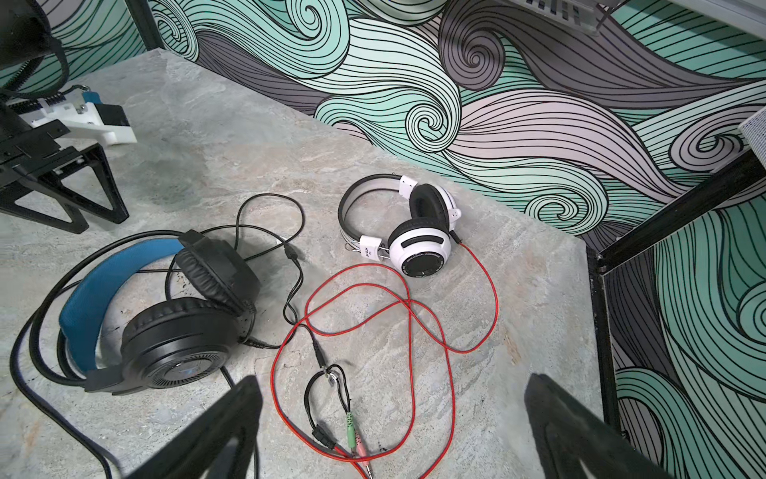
A crop window starts centred on the image; to bring it closer to the black headphones at column 182, row 336, should it slide right or left?
Answer:
left
If the photo is rotated 90 degrees clockwise, which ends up farther left: the black headphones at column 182, row 336 or the white-and-black headphones at column 419, row 246?
Answer:
the black headphones
Starting at the middle of the photo, does the path to the black headphones at column 182, row 336 head towards or away from the left border?
Answer:
towards
Suppose a leash fixed at the camera lets a toy go as far as the white-and-black headphones at column 419, row 246 at most. Could the toy get to the black headphones at column 182, row 336?
Answer:
yes
Adding atmospheric haze in post, where far objects fade toward gray, which of the black headphones at column 182, row 336 or the white-and-black headphones at column 419, row 246 would fade more toward gray?
Answer:
the white-and-black headphones
